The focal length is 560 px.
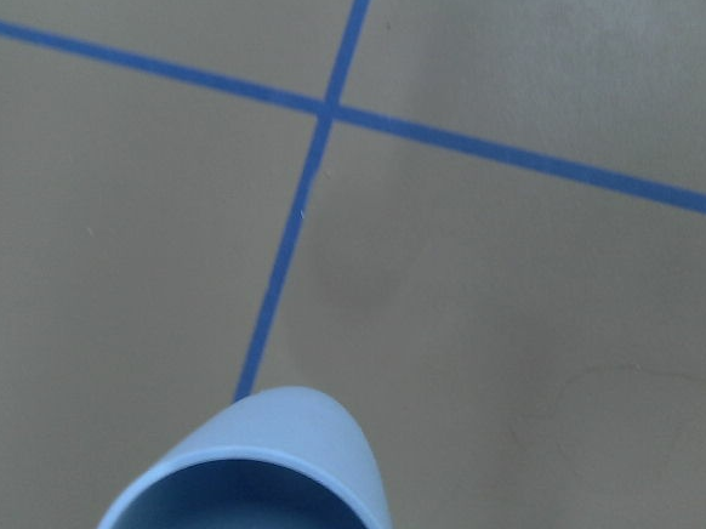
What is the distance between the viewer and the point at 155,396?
378mm

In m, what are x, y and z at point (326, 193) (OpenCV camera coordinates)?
(-0.017, -0.046, 0.364)

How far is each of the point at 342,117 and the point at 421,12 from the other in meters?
0.083

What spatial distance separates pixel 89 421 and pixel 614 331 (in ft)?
1.139

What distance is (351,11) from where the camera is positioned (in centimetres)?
37.0

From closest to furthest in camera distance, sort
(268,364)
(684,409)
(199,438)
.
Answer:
(199,438) < (684,409) < (268,364)

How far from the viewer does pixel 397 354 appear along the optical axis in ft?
1.139

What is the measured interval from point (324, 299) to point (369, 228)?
53 mm

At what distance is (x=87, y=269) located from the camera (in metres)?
0.396

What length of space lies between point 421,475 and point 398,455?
0.057 feet

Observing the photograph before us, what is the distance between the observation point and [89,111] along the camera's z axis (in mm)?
406

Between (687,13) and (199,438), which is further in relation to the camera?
(687,13)

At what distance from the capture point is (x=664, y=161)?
324mm

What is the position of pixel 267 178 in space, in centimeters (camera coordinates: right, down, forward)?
(-5.7, -5.7, 37.3)

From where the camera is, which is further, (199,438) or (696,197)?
(696,197)

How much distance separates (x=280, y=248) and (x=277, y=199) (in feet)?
0.107

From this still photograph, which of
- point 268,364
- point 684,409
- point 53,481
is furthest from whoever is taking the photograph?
point 53,481

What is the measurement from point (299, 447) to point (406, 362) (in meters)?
0.207

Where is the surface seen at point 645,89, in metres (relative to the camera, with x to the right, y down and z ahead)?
(0.171, -0.102, 0.330)

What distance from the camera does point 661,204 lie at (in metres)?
0.323

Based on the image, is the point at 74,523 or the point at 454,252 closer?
the point at 454,252

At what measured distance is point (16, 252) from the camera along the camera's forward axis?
41.0 centimetres

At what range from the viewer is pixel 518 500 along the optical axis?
12.87 inches
